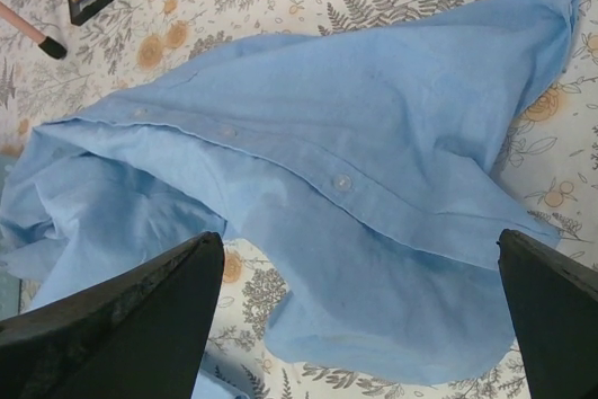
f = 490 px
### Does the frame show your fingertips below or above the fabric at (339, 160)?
Below.

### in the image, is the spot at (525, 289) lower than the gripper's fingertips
Yes.

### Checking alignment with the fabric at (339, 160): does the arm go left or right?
Left.

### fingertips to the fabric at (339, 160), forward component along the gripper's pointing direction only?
5.2 in.

